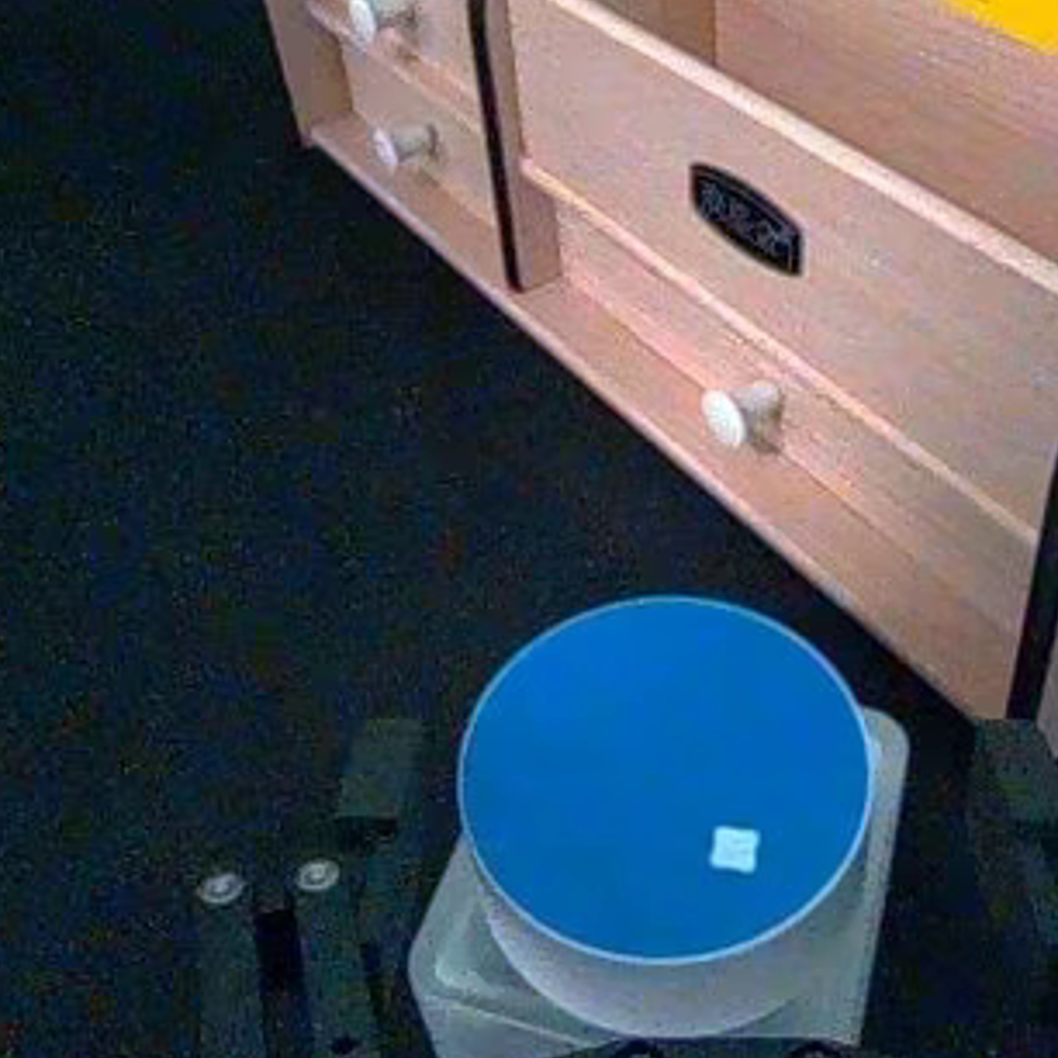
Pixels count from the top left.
the blue lid located at (662, 762) width (real): 5.1 cm
